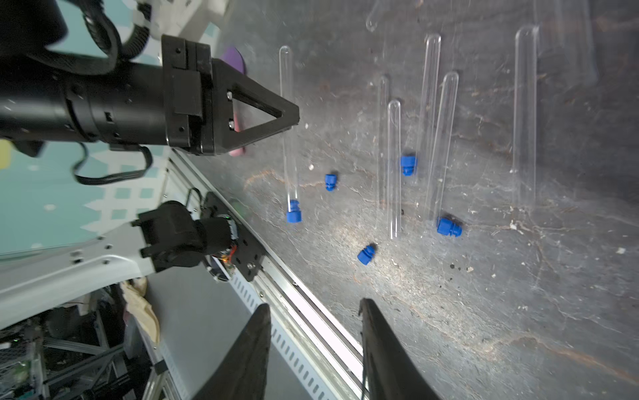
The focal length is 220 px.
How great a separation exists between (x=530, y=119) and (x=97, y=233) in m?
0.845

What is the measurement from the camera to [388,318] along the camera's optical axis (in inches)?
10.84

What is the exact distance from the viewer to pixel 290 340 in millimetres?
363

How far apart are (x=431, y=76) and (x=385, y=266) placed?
211 mm

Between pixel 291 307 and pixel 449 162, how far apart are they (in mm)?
303

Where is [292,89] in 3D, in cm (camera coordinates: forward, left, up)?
(36.3, 3.6, 15.7)

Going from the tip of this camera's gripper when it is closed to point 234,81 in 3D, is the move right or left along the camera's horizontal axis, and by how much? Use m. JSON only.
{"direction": "left", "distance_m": 0.067}

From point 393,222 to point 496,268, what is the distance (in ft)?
0.341

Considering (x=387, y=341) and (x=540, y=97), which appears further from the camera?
(x=540, y=97)

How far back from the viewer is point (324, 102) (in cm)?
32.9

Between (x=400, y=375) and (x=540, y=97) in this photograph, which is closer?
(x=400, y=375)

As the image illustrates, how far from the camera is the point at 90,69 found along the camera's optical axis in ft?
0.497

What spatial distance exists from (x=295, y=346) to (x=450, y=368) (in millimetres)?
219

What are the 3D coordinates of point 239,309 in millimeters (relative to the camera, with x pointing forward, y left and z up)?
(435, 145, -209)

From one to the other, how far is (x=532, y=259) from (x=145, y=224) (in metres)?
0.463

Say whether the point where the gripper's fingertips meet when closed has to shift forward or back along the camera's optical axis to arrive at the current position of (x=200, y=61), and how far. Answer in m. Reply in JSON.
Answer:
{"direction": "forward", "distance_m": 0.066}

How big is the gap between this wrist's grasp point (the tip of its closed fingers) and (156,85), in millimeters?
183

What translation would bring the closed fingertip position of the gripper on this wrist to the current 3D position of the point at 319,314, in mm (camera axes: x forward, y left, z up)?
(238, -7, -117)

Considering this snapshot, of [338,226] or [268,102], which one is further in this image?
[338,226]

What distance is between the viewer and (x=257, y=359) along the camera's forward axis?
0.265 feet

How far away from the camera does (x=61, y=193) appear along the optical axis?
18.87 inches

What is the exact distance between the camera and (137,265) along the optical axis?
0.988ft

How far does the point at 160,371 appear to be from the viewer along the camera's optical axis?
1.984 ft

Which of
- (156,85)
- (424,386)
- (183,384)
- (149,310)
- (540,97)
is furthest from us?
(149,310)

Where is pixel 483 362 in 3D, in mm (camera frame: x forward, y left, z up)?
(223, -169, -157)

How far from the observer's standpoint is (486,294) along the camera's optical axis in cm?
22.2

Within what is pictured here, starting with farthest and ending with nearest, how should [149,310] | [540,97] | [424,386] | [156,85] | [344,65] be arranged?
[149,310] > [344,65] > [540,97] > [156,85] > [424,386]
